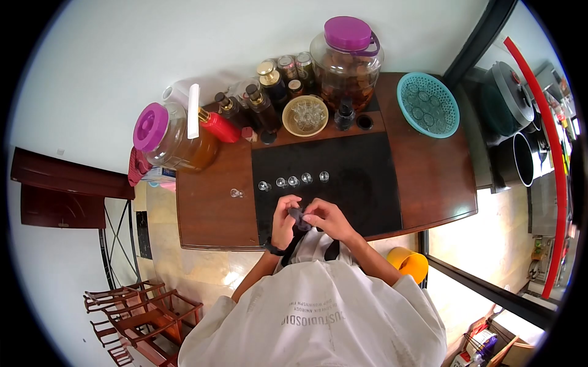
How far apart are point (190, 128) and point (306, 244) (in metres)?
0.473

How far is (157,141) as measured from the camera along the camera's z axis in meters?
0.471

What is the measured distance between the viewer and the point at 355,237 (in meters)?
0.404

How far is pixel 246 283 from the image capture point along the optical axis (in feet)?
1.302

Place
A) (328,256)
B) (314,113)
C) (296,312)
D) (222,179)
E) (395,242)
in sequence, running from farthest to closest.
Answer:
1. (395,242)
2. (222,179)
3. (314,113)
4. (328,256)
5. (296,312)

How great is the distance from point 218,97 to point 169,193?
4.876 feet

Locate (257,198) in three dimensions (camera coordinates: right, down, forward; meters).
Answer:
(-0.144, 0.059, 0.704)

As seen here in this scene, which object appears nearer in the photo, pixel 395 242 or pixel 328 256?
pixel 328 256

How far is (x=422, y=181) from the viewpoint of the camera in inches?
23.99

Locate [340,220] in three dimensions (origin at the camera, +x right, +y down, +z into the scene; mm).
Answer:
(101, 86, 413)

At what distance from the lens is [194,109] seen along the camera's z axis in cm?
49.6

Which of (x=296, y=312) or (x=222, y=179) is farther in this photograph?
(x=222, y=179)

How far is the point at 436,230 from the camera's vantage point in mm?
1271

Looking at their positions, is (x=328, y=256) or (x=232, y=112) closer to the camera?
(x=328, y=256)

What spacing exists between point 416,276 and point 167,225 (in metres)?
2.181

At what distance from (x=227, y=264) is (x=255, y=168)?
3.651ft

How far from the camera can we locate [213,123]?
0.590 meters

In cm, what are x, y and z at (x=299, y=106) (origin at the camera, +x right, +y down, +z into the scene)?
(1.4, -28.1, 65.9)

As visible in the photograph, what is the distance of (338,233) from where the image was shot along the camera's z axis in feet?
1.314

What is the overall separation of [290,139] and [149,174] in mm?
721

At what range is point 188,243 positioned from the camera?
72.8 centimetres

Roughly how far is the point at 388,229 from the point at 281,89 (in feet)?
2.122

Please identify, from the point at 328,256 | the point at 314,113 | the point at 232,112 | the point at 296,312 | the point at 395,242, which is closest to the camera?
the point at 296,312
